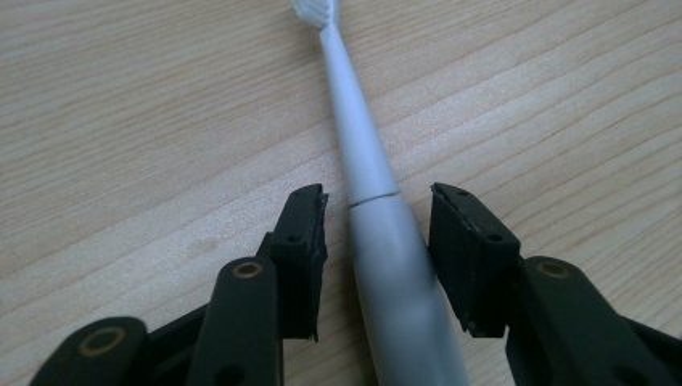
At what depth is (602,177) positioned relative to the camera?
12.2 centimetres

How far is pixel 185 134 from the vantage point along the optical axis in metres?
0.118

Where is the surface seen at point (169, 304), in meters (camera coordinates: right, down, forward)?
(-0.055, 0.035, 0.110)

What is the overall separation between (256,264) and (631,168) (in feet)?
0.435

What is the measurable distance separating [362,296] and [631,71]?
130 mm

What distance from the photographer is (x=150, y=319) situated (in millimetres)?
110

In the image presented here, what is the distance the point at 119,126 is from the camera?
0.386 feet

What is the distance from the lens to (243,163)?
118 millimetres

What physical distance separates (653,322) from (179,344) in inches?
5.68

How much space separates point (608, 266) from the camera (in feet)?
0.386

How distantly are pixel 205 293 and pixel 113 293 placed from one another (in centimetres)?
2.9

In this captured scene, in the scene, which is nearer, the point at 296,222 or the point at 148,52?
the point at 296,222

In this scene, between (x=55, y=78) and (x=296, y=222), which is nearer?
(x=296, y=222)

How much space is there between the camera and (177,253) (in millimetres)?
113

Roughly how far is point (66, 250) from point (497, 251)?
12.7 centimetres

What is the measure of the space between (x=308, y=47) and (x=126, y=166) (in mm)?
74

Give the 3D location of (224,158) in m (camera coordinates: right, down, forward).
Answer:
(-0.039, -0.012, 0.117)

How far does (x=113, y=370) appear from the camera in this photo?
0.049 meters

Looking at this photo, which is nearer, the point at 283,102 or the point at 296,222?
the point at 296,222

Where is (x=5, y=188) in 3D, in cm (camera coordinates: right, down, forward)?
(-11.0, -0.1, 11.3)

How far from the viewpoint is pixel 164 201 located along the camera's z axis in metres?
0.115
